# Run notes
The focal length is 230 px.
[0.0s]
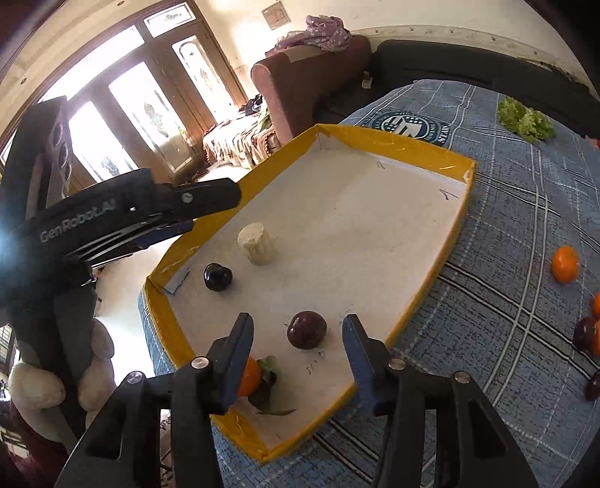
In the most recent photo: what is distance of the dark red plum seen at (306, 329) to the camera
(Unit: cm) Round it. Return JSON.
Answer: {"value_cm": 15}
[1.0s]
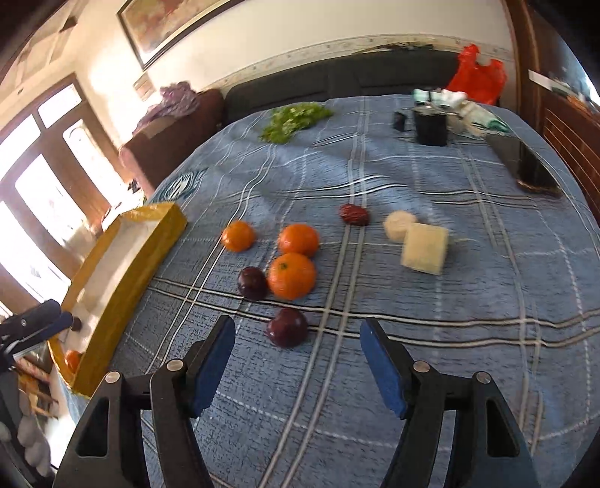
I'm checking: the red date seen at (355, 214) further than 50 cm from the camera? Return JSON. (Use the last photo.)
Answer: {"value": false}
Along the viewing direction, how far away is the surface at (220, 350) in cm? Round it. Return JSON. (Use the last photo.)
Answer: {"value_cm": 9}
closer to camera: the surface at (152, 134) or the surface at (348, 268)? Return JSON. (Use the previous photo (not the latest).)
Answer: {"value": "surface at (348, 268)"}
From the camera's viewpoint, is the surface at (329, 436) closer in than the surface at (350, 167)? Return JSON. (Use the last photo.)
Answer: {"value": true}
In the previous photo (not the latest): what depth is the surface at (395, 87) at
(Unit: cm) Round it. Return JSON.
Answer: {"value_cm": 105}
